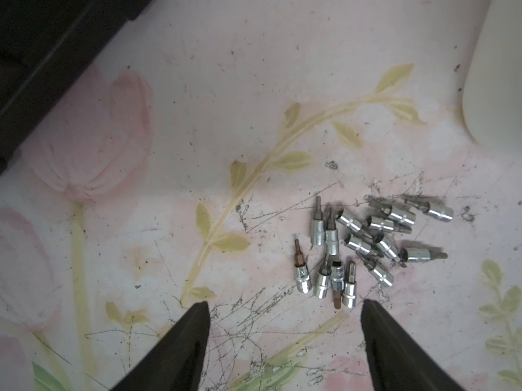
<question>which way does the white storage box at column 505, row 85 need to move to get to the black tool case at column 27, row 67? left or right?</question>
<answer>left</answer>
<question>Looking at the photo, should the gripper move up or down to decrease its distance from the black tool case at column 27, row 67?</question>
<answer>up</answer>
